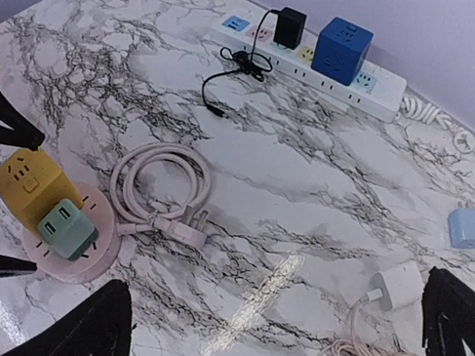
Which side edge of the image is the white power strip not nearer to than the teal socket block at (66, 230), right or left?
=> left
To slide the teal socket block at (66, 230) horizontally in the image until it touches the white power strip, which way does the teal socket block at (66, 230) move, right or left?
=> right
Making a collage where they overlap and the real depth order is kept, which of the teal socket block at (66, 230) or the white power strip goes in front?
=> the teal socket block
